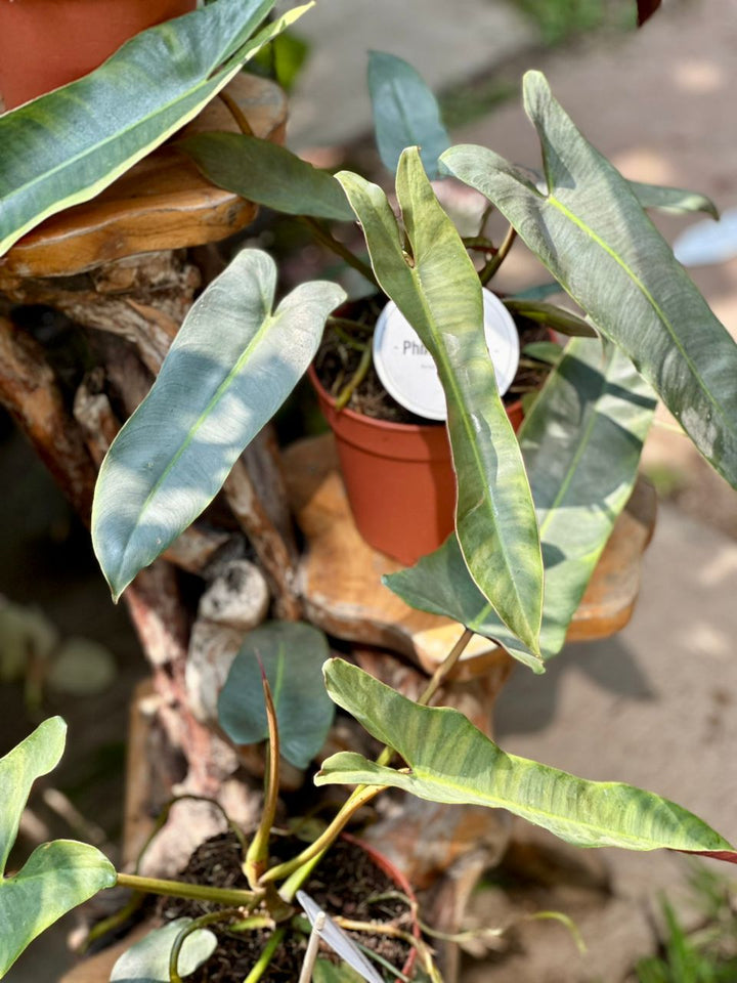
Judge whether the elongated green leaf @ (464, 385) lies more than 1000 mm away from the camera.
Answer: no
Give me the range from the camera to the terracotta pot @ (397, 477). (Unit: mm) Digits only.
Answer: 927
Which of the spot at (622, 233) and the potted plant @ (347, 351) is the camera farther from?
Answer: potted plant @ (347, 351)
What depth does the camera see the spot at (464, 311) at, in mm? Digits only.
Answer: 754
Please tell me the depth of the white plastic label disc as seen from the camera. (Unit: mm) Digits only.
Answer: 889
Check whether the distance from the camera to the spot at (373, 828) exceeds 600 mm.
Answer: yes
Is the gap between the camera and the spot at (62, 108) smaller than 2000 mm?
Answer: yes
